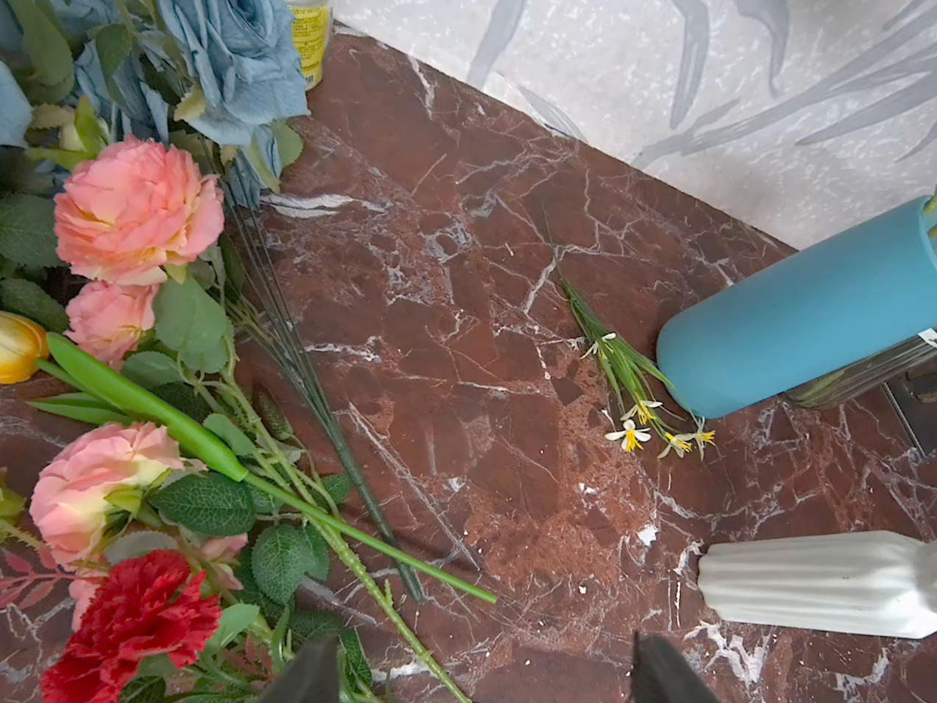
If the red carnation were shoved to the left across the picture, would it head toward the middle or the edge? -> The edge
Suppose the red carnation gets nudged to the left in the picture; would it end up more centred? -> No
